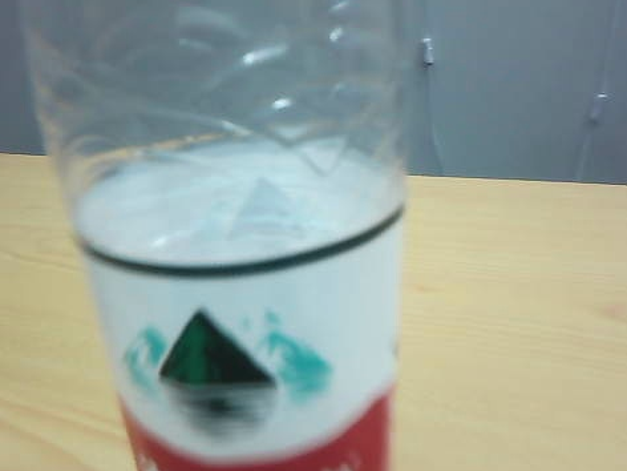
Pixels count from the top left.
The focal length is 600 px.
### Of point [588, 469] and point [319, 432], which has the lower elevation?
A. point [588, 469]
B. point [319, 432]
A

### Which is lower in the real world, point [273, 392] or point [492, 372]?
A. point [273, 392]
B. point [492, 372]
B

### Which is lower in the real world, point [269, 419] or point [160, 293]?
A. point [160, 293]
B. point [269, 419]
B

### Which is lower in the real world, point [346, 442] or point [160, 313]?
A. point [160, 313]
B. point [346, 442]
B

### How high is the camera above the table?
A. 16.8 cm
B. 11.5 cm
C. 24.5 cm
A

